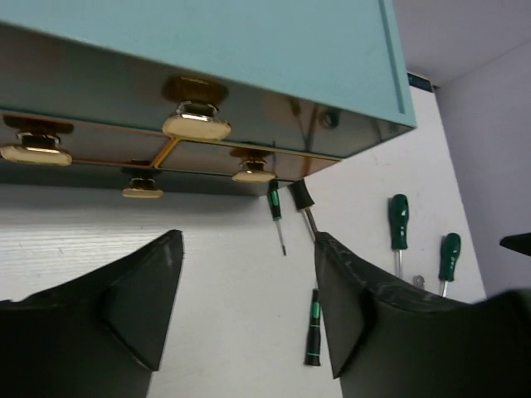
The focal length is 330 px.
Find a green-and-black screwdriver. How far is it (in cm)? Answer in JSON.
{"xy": [450, 245], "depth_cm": 62.6}
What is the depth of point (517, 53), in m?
0.694
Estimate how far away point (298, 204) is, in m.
0.466
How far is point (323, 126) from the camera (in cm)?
23.4
